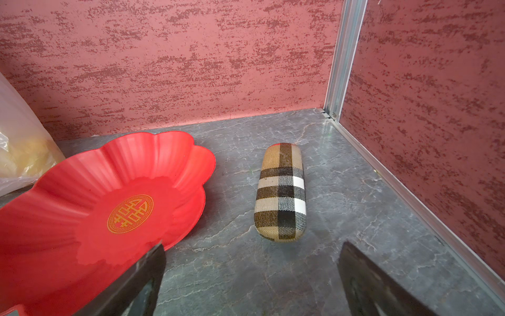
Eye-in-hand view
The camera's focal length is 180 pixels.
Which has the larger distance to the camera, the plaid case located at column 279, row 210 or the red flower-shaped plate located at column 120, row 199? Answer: the red flower-shaped plate
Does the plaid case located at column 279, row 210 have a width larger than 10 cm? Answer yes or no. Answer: no
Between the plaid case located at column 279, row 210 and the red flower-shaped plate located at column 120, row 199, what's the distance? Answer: 10.1 in
